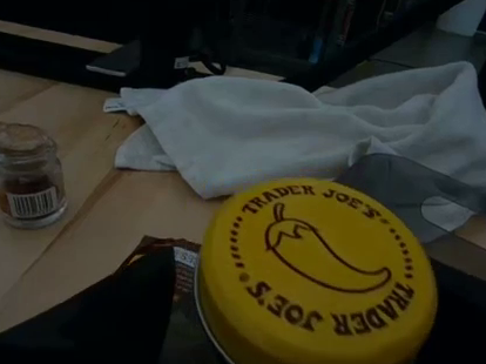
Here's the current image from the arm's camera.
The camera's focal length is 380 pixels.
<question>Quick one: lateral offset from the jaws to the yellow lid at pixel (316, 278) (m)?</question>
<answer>0.004 meters right</answer>
